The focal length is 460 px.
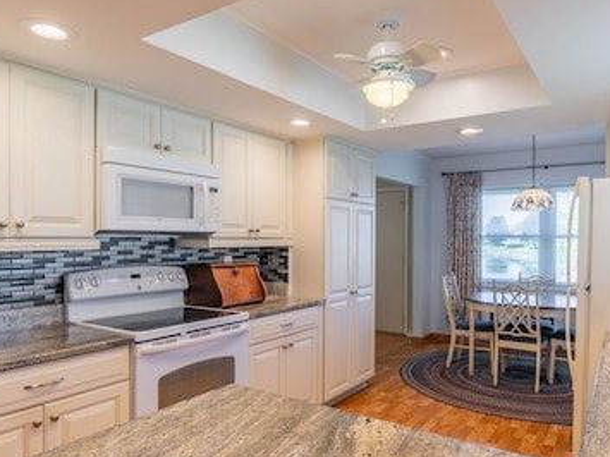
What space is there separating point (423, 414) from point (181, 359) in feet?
6.67

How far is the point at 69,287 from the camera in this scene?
8.10 ft

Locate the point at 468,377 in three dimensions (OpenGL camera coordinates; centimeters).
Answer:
(156, -141, -426)

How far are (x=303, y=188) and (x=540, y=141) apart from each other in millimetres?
3025

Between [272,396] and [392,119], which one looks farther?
[392,119]

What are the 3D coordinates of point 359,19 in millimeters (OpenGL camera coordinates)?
(286, 1051, -2341)

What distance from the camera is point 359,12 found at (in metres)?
2.27

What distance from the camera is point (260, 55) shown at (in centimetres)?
253

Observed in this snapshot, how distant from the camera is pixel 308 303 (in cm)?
328

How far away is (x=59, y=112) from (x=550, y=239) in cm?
521

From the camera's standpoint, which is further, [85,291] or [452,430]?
[452,430]

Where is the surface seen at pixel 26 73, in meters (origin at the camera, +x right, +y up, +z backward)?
(-1.24, 0.70, -2.18)

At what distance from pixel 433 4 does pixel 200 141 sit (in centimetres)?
157

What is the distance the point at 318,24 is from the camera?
242 cm

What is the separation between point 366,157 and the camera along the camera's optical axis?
4.05 m

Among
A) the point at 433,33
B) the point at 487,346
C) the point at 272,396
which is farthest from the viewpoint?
the point at 487,346

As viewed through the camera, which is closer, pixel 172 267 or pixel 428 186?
pixel 172 267

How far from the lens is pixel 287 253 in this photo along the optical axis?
3699 millimetres

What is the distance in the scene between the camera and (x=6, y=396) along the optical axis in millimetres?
1734

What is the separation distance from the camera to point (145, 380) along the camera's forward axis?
7.00 feet

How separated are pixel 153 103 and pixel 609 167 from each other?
292 centimetres

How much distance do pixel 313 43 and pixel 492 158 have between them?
12.5ft

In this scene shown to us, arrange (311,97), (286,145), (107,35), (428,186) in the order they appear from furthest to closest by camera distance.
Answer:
(428,186) → (286,145) → (311,97) → (107,35)
